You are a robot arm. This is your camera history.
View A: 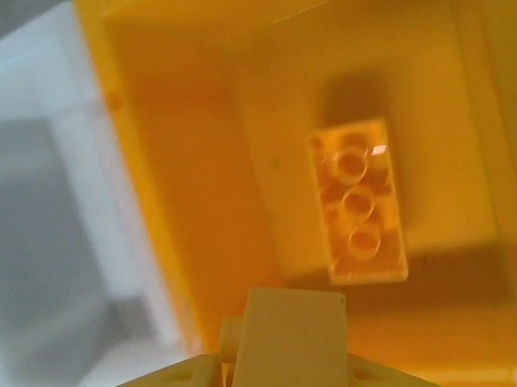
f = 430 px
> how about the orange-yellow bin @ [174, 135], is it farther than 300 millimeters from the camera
No
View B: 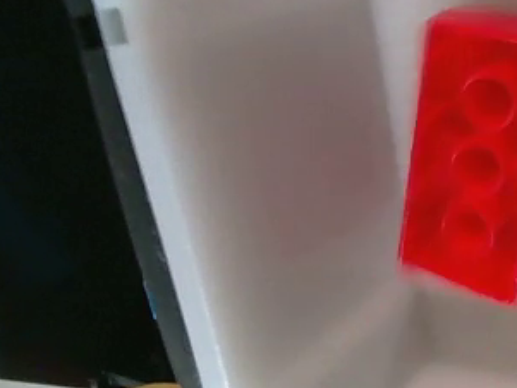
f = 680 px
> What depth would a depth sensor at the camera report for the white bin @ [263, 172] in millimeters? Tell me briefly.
The camera is 153 millimeters from the white bin @ [263, 172].
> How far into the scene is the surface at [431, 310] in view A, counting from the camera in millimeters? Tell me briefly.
Somewhere near 188 millimeters.
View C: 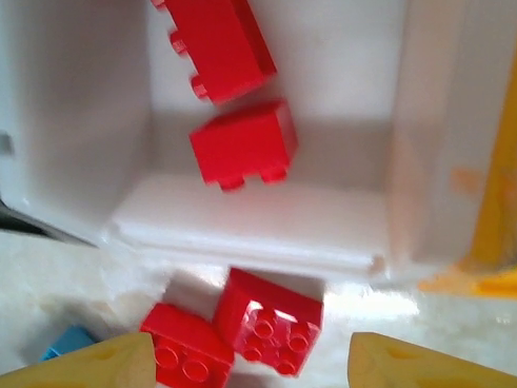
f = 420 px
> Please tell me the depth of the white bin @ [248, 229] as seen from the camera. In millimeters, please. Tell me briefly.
Somewhere near 143 millimeters.
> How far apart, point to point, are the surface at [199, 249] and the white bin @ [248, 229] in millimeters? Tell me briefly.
23 millimeters
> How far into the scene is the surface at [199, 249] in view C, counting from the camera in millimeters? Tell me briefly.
It's about 153 millimeters away.
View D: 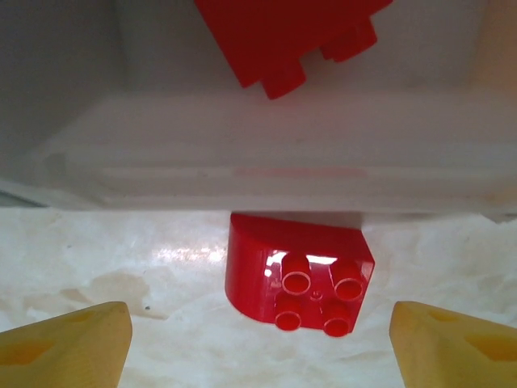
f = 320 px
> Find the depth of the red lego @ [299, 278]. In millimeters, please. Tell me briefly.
The red lego @ [299, 278] sits about 100 millimeters away.
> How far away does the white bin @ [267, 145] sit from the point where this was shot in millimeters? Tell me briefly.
Its depth is about 99 millimeters.
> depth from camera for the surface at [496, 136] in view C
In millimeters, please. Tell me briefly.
Approximately 81 millimeters.
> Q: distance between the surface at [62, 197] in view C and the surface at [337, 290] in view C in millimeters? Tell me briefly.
I'd say 126 millimeters.
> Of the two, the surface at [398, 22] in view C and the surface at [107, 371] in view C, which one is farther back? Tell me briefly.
I think the surface at [398, 22] in view C.
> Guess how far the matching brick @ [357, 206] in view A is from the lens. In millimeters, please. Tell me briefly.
I'd say 167 millimeters.
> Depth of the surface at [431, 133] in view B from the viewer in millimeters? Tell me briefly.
The depth is 151 millimeters.
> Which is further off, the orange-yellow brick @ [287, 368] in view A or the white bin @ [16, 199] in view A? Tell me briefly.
Looks like the white bin.
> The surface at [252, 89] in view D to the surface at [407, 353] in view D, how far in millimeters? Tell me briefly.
They're about 85 millimeters apart.
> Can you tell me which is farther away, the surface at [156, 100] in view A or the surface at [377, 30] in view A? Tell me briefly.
The surface at [377, 30] in view A is the more distant one.
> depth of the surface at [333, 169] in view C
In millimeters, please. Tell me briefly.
Roughly 170 millimeters from the viewpoint.
